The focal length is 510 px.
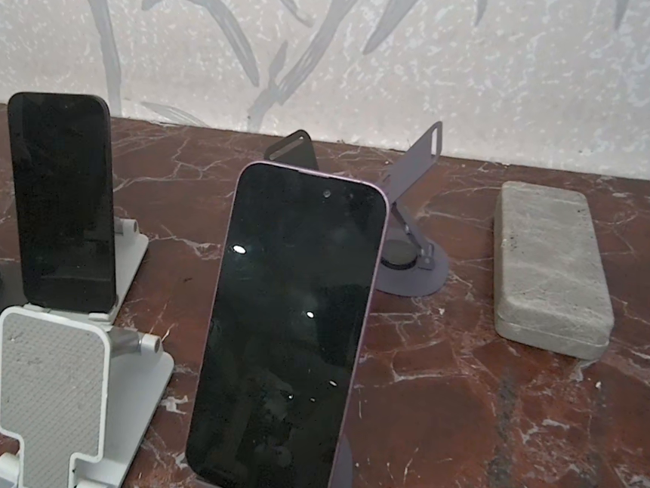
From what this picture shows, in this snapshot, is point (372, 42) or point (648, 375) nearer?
point (648, 375)

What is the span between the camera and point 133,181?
1.694 feet

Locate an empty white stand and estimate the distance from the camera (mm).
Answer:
(54, 406), 242 mm

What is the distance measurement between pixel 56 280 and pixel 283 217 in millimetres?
211

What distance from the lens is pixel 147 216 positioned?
1.547 feet

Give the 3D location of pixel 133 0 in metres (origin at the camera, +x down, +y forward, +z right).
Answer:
(-0.286, 0.593, -0.242)

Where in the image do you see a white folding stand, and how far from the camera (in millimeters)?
(134, 258), 409 millimeters

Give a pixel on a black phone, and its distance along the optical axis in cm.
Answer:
(62, 202), 32.5 cm

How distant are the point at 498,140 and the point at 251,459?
498mm

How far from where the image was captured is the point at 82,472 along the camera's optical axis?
258 mm

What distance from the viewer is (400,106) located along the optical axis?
624 mm

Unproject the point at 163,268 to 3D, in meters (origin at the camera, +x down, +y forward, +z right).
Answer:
(0.019, 0.418, -0.140)

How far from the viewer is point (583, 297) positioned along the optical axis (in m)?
0.39

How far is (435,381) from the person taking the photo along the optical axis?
1.182 ft

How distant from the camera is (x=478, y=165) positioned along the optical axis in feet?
1.92

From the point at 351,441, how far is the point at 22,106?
0.29 m

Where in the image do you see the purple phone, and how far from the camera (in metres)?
(286, 343), 0.233 metres

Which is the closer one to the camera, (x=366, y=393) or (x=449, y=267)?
(x=366, y=393)

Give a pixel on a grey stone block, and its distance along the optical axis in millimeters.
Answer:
(549, 266), 408 millimeters

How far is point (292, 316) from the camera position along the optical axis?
9.14 inches

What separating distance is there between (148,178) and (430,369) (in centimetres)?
33.5

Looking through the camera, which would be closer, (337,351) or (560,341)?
(337,351)
